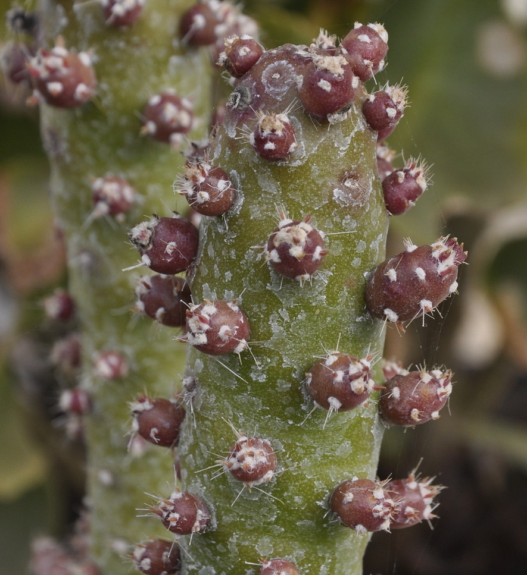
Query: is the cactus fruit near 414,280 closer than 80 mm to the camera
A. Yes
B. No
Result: B. No
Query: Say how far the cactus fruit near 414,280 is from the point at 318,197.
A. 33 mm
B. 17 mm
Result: B. 17 mm
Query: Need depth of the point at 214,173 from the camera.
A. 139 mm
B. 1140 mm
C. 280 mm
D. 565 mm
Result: A. 139 mm
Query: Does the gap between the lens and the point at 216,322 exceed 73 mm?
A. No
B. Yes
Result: B. Yes
